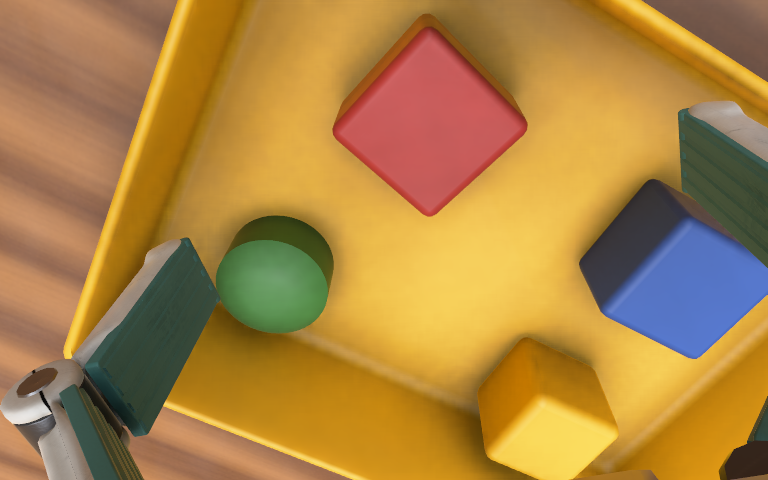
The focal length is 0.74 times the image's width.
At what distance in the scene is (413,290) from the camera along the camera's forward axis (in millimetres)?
269

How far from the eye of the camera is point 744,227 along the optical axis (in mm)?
132

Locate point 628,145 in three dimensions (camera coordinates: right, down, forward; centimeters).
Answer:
(9.8, -3.8, 23.0)

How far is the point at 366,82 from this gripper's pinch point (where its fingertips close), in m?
0.059

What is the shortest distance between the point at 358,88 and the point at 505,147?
0.058 metres

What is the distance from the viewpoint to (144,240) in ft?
0.790

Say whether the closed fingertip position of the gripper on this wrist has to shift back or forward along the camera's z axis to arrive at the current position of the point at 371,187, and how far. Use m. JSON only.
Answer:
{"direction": "forward", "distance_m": 0.072}

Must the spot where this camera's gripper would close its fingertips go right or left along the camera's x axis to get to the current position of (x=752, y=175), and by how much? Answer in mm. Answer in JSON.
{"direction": "right", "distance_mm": 66}

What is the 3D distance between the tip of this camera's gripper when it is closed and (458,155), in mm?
36

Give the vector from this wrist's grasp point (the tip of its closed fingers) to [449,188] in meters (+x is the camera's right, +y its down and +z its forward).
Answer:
(0.011, -0.010, 0.033)

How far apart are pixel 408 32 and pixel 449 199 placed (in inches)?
2.37

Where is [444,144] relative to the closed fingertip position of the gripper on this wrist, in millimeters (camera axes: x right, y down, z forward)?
(8, -24, 25)

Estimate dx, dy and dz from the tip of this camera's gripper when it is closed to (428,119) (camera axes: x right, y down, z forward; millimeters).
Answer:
(3, -32, 21)

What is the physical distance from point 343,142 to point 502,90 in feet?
0.194

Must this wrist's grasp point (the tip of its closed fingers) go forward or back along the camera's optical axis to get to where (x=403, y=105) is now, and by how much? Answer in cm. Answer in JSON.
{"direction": "forward", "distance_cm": 1.9}

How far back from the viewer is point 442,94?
7.41 inches

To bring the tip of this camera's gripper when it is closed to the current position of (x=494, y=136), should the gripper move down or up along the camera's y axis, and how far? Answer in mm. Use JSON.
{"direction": "up", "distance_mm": 27}

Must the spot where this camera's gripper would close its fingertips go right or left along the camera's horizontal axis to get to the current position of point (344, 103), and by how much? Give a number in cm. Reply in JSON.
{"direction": "left", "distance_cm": 2.7}

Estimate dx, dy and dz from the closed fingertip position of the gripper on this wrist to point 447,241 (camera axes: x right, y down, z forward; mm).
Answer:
(16, 9, 84)

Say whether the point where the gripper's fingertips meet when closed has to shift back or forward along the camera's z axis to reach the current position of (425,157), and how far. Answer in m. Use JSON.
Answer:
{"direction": "forward", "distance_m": 0.028}
